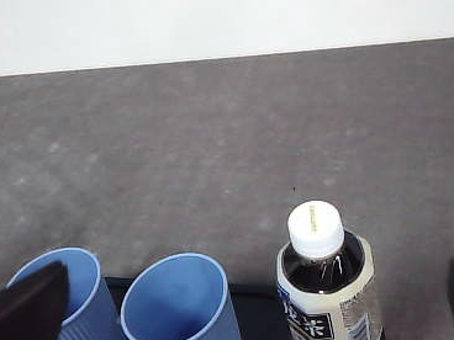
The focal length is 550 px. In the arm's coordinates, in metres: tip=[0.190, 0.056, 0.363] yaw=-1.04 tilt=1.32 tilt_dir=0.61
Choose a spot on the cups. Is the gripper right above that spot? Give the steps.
Cups: pixel (77, 331)
Where the gripper would land: below the picture
Error right in the picture ≈ -0.211 m
Error up in the picture ≈ 0.181 m
Picture right, in the arm's axes = (cos(yaw), sin(yaw)) = (cos(-1.04), sin(-1.04)) = (0.506, -0.862)
Picture up, in the arm's axes = (-sin(yaw), cos(yaw)) = (0.862, 0.506)
Move = error right × picture right + error up × picture up = -0.211 × (0.506, -0.862) + 0.181 × (0.862, 0.506) = (0.049, 0.273) m
Target = tip + move = (0.190, 0.056) + (0.049, 0.273) = (0.239, 0.329) m
Length of the move = √(0.049² + 0.273²) = 0.277 m
Lined up (within 0.02 m)? 0.277 ≥ 0.02, so no
